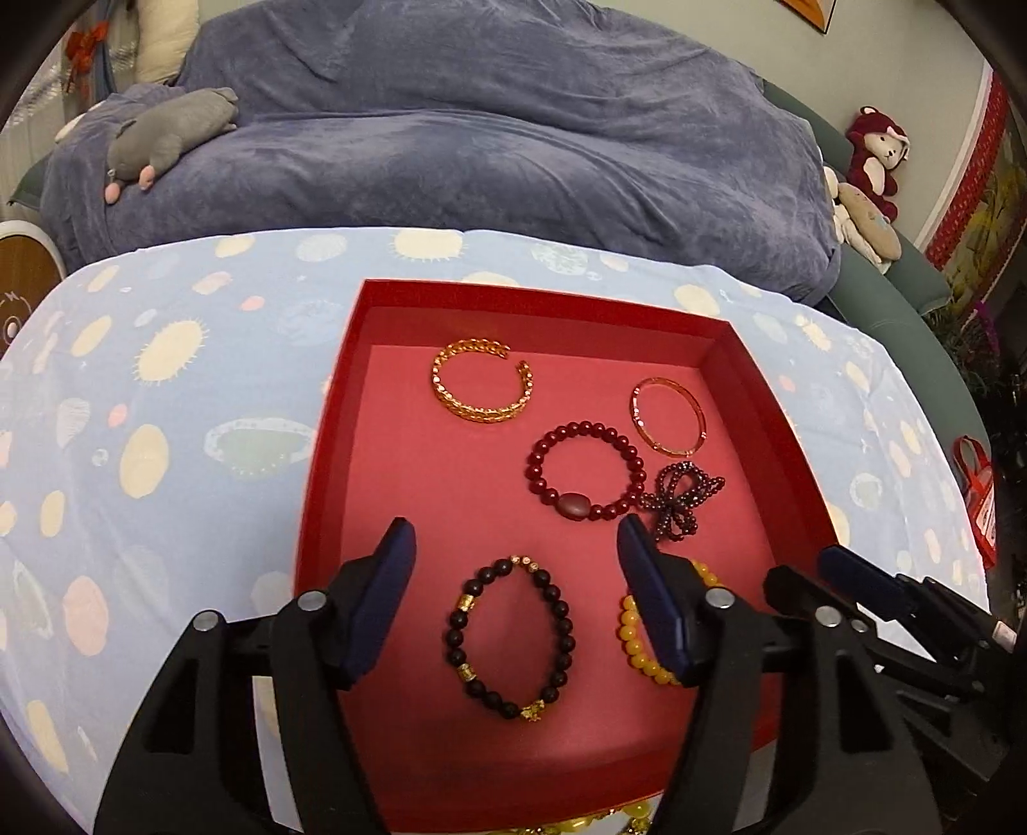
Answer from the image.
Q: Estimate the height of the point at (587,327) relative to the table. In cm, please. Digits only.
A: 2.6
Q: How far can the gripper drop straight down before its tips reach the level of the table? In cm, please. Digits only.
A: 4.8
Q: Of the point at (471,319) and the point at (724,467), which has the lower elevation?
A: point at (724,467)
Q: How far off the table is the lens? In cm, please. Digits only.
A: 17.1
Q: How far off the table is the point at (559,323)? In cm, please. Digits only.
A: 2.6
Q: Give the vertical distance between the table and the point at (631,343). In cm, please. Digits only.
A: 1.7
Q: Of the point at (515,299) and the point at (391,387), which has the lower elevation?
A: point at (391,387)
